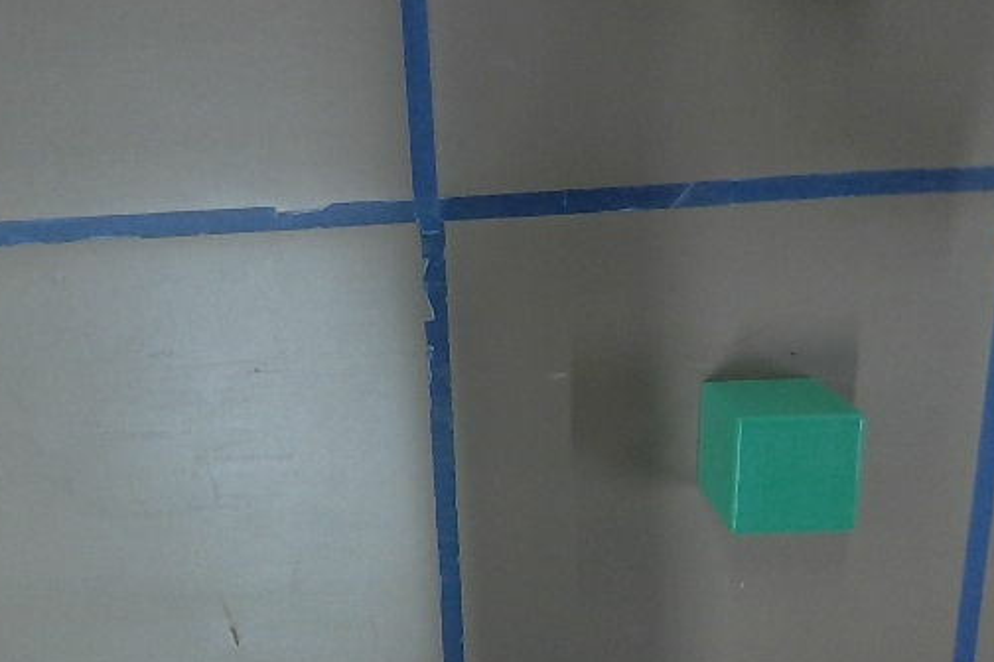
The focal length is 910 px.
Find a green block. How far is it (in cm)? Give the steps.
Location: (781, 440)
Edges: (699, 456), (862, 456)
Size in the image = 862 − 699 = 163 px
Real size ≈ 6.4 cm
Depth = focal length × real size ÷ size in the image = 910 × 6.4 ÷ 163 = 35.7 cm
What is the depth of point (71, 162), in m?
0.37
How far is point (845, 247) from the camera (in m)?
0.38
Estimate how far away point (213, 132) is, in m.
0.37
